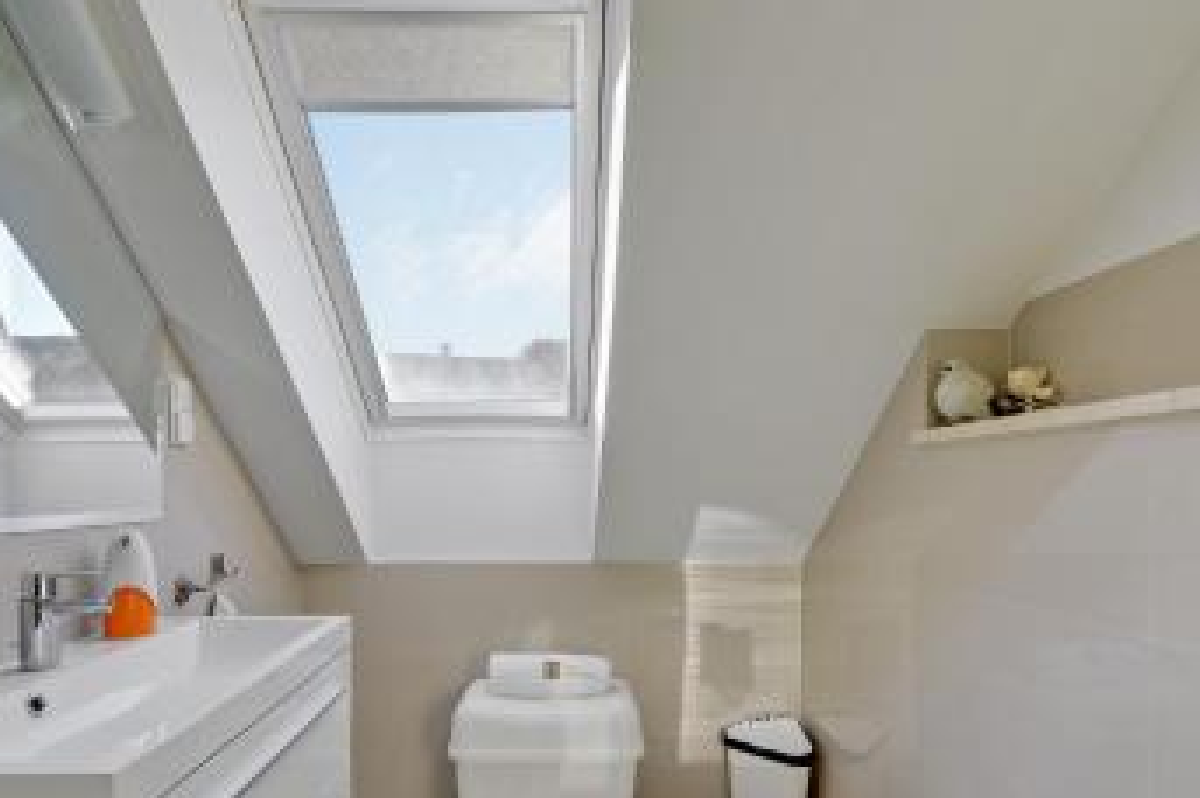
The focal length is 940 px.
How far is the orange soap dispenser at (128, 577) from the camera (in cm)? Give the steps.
Edges: (132, 527), (131, 638)
Real size ≈ 22.4 cm
Size in pixels = √((132 - 131)² + (638 - 527)²) = 111 px
Depth = focal length · real size / size in pixels = 940 · 22.4 / 111 = 189.7 cm
